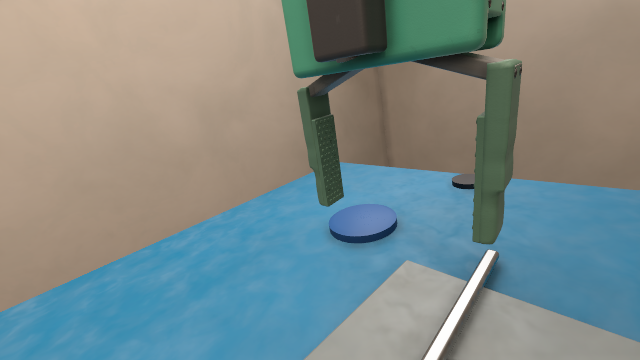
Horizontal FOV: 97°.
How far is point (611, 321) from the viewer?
238mm

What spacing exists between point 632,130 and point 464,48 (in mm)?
1424

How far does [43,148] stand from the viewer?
77.9cm

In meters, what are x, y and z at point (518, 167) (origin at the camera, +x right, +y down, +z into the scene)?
(0.936, -0.059, 1.348)

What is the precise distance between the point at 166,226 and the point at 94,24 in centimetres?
64.9

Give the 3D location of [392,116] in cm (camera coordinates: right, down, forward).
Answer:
(44.2, -38.7, 174.3)

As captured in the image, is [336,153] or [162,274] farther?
[162,274]

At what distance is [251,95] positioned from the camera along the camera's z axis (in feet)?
3.852

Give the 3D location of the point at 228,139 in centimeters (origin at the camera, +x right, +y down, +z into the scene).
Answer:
(-36.2, -16.0, 112.9)

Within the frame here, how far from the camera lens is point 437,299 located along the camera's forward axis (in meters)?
0.286

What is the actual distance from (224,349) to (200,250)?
0.237 metres

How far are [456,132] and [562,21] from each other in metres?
0.582

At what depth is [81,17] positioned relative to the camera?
80.0cm

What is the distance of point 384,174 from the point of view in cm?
67.8

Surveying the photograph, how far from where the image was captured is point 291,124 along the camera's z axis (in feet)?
4.350

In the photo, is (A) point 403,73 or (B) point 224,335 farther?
(A) point 403,73

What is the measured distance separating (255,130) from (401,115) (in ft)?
3.014

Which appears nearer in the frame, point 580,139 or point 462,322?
point 462,322

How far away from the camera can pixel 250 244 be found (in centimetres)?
47.6

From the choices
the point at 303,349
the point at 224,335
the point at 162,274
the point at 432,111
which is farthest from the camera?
the point at 432,111

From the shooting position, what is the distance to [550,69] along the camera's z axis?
1.145m

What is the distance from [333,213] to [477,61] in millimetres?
418

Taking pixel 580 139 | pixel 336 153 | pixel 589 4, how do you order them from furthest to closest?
pixel 580 139 → pixel 589 4 → pixel 336 153
